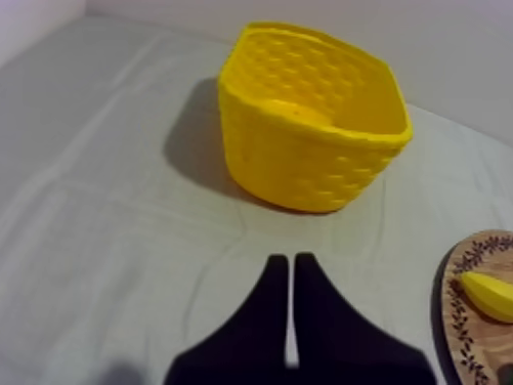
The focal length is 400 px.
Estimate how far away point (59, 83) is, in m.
0.47
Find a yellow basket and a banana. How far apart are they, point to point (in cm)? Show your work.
Yellow basket: at (300, 169), depth: about 35.5 cm
Banana: at (503, 294), depth: about 34.8 cm
Offset across the image: about 24.1 cm
Depth offset = 35.5 - 34.8 = 0.7 cm
Straight-line distance = sqrt(offset across the image^2 + depth offset^2) = sqrt(24.1^2 + 0.7^2) = 24.1 cm
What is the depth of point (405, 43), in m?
0.63
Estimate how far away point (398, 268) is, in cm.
39.2
